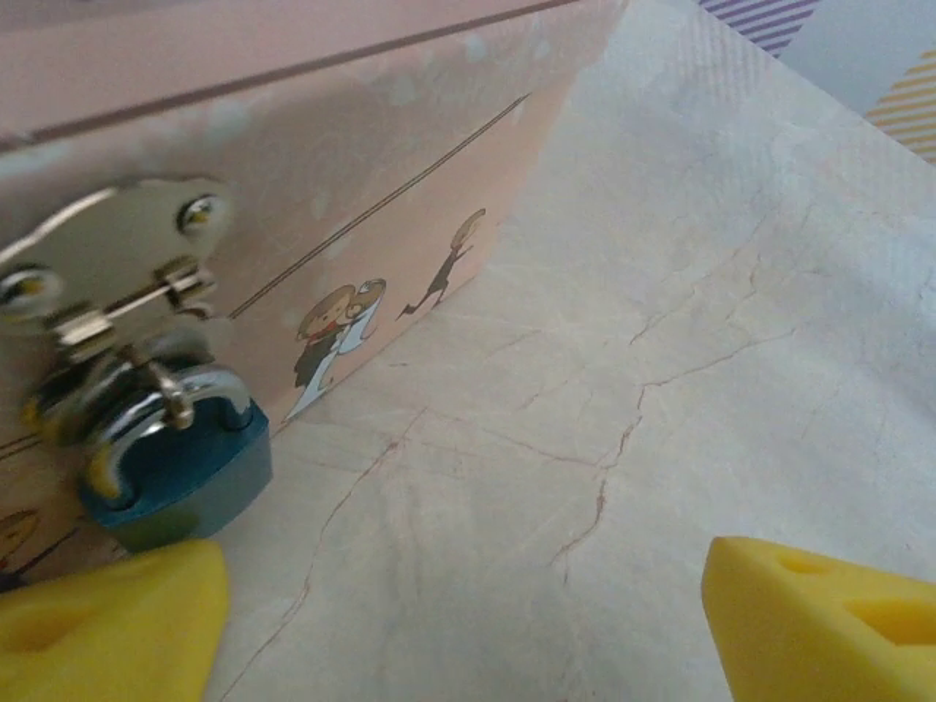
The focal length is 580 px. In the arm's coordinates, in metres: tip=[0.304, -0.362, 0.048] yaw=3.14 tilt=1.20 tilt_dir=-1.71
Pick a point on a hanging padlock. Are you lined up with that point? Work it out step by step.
Hanging padlock: pixel (183, 470)
Going straight down, the gripper lands at: (417, 619)
Offset right in the picture ≈ -0.044 m
Offset up in the picture ≈ 0.005 m
Picture right, in the arm's axes = (cos(yaw), sin(yaw)) = (cos(3.14), sin(3.14)) = (-1.000, 0.002)
Picture up, in the arm's axes = (-sin(yaw), cos(yaw)) = (-0.002, -1.000)
Move = offset right · picture right + offset up · picture up = -0.044 · (-1.000, 0.002) + 0.005 · (-0.002, -1.000) = (0.044, -0.005) m
New position = tip + move = (0.304, -0.362) + (0.044, -0.005) = (0.348, -0.367) m
Distance to move = √(0.044² + (-0.005)²) = 0.044 m
Lined up (within 0.02 m)? 0.044 ≥ 0.02, so no
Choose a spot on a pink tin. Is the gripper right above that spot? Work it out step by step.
Pink tin: pixel (367, 161)
Going straight down, the gripper lands at: (417, 619)
Offset right in the picture ≈ -0.029 m
Offset up in the picture ≈ 0.039 m
Picture right, in the arm's axes = (cos(yaw), sin(yaw)) = (cos(3.14), sin(3.14)) = (-1.000, 0.002)
Picture up, in the arm's axes = (-sin(yaw), cos(yaw)) = (-0.002, -1.000)
Move = offset right · picture right + offset up · picture up = -0.029 · (-1.000, 0.002) + 0.039 · (-0.002, -1.000) = (0.029, -0.039) m
New position = tip + move = (0.304, -0.362) + (0.029, -0.039) = (0.333, -0.401) m
Distance to move = √(0.029² + (-0.039)²) = 0.049 m
Lined up (within 0.02 m)? 0.049 ≥ 0.02, so no
